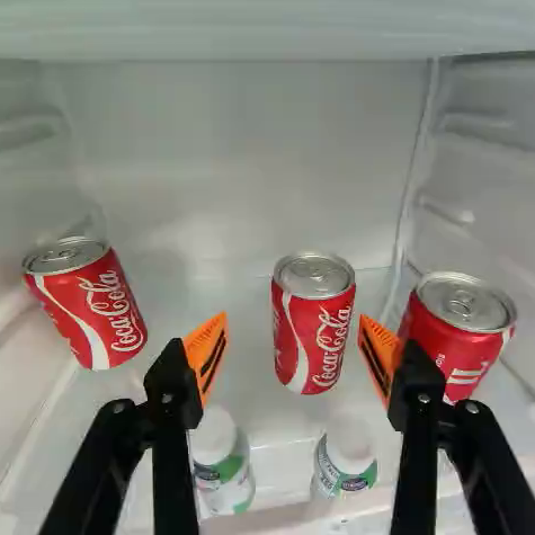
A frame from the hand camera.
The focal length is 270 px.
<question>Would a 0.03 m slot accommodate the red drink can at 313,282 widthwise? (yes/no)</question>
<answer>no</answer>
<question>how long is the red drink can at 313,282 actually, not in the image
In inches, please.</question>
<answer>4.4 in</answer>
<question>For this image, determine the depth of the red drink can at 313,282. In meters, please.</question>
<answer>0.179 m</answer>
